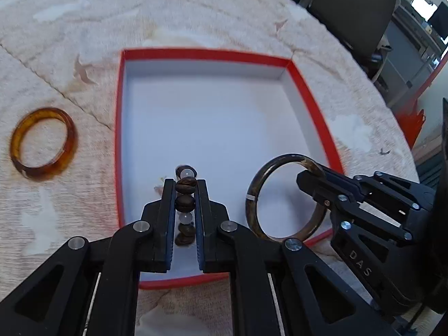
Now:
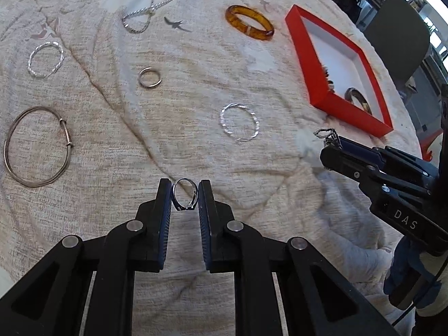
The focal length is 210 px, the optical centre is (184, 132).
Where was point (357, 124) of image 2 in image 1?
hidden
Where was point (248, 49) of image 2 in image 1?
[25, 214]
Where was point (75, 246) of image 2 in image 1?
on the gripper
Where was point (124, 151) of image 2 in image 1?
out of view
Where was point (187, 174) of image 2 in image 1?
out of view
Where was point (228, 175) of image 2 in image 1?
out of view
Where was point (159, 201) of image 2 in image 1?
on the gripper
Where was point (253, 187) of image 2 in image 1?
out of view
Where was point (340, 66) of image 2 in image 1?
[244, 119]
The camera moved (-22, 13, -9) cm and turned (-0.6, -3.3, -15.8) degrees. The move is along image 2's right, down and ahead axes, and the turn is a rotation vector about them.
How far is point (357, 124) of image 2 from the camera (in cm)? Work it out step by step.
Match in image 1: hidden, so can't triangulate
Depth by eye ≈ 23.2 cm
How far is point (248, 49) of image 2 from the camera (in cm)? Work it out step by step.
Match in image 1: (25, 214)
Lens distortion: too large to triangulate
Depth by eye ≈ 23.1 cm
